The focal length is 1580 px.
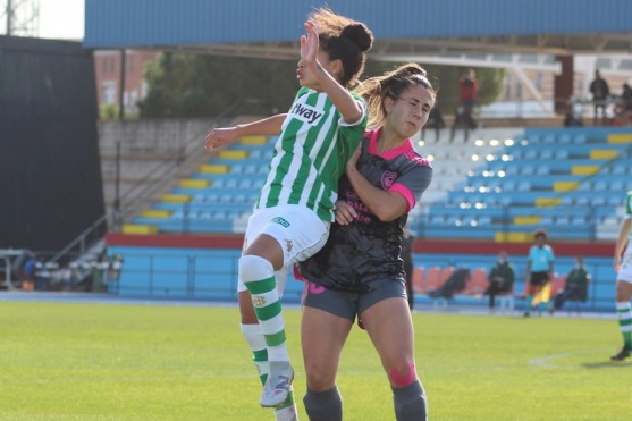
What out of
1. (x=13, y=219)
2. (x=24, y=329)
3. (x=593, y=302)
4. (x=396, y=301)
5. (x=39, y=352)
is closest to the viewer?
(x=396, y=301)

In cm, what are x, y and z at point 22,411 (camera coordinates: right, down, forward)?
(-197, 135, 1067)

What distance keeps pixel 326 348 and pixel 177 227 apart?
34696mm

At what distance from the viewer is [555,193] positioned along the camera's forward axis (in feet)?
126

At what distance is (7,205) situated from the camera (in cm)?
4286

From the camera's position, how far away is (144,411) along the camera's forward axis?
430 inches

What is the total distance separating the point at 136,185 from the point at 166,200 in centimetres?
171

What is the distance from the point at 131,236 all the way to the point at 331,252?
110 feet

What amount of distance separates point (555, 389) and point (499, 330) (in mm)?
10923

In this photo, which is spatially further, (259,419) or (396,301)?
(259,419)

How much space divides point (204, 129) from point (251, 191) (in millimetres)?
5448

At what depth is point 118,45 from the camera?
4439cm

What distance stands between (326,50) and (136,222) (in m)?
35.7

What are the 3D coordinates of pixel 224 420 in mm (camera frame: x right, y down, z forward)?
(-606, 1384, 10436)

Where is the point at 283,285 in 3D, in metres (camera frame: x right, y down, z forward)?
(-0.15, 0.35, 7.45)

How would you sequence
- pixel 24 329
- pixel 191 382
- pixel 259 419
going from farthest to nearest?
1. pixel 24 329
2. pixel 191 382
3. pixel 259 419

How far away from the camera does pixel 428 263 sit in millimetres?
36571

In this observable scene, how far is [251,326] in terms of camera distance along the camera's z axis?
7.47m

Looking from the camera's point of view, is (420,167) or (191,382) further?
(191,382)

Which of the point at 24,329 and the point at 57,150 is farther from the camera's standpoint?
the point at 57,150

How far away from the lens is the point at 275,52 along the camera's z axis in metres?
47.1

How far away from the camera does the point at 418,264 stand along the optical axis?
36.6 m

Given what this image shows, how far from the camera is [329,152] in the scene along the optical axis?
7.13 meters
